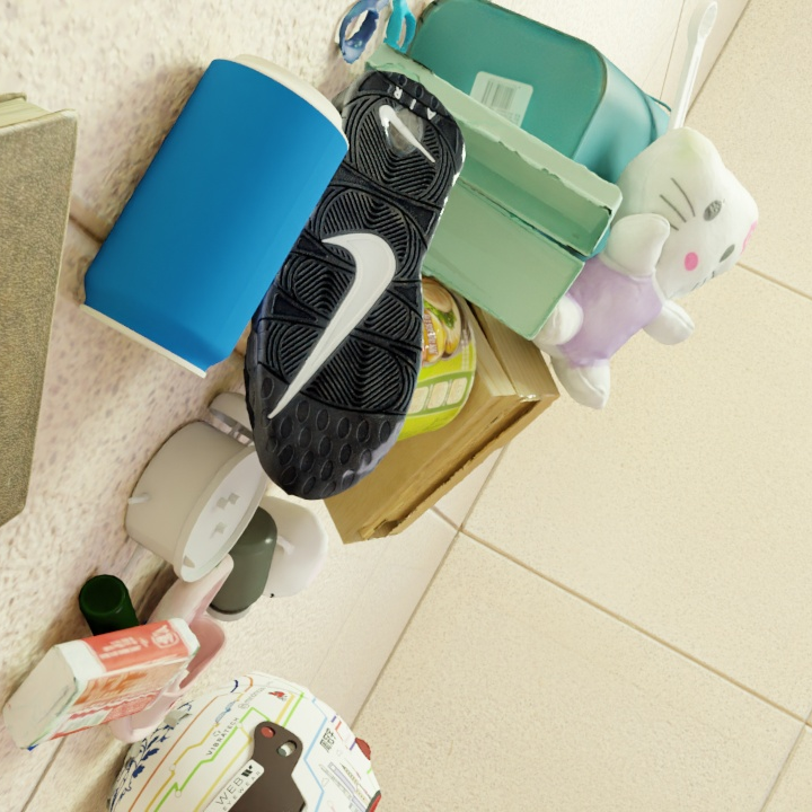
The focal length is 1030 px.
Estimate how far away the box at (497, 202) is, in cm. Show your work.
Edge pixels: (366, 59), (614, 212)
Real size across the view ≈ 19.1 cm
Apparent size = √((614 - 366)² + (212 - 59)²) = 291 px
Distance from the camera = focal length × real size / apparent size = 1030 × 19.1 / 291 = 67.6 cm
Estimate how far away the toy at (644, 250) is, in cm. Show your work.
Edge pixels: (717, 150), (564, 391)
Real size across the view ≈ 21.3 cm
Apparent size = √((717 - 564)² + (391 - 150)²) = 285 px
Distance from the camera = focal length × real size / apparent size = 1030 × 21.3 / 285 = 77.0 cm
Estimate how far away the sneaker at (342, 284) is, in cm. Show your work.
Edge pixels: (391, 70), (299, 499)
Real size across the view ≈ 26.3 cm
Apparent size = √((391 - 299)² + (499 - 70)²) = 439 px
Distance from the camera = focal length × real size / apparent size = 1030 × 26.3 / 439 = 61.7 cm
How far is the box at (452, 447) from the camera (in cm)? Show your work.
Edge pixels: (490, 315), (348, 544)
Real size across the view ≈ 22.4 cm
Apparent size = √((490 - 348)² + (544 - 315)²) = 269 px
Distance from the camera = focal length × real size / apparent size = 1030 × 22.4 / 269 = 85.8 cm
